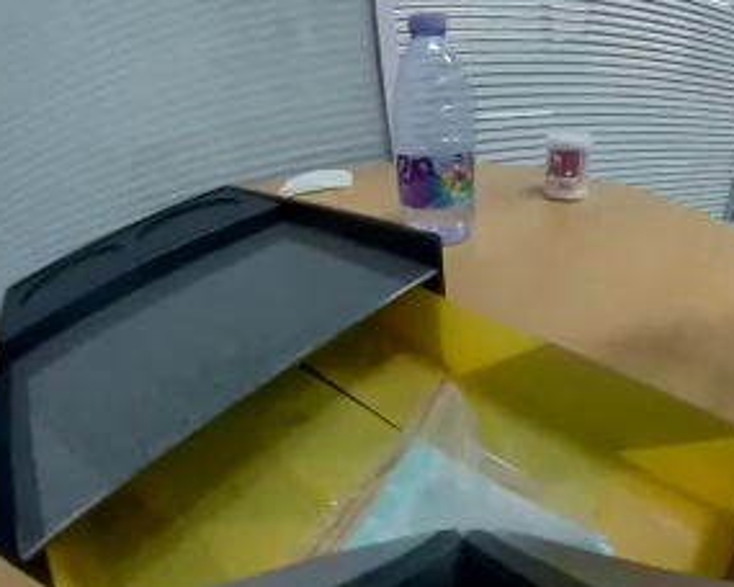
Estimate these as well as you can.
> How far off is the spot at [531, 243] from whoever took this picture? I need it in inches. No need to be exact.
around 13 inches
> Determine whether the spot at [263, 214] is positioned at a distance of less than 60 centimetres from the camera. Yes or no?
yes
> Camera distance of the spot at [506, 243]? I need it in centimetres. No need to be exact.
around 35 centimetres
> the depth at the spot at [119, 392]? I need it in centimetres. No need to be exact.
around 17 centimetres
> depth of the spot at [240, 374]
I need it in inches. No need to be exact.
around 6 inches
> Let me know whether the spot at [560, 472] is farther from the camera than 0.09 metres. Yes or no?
yes
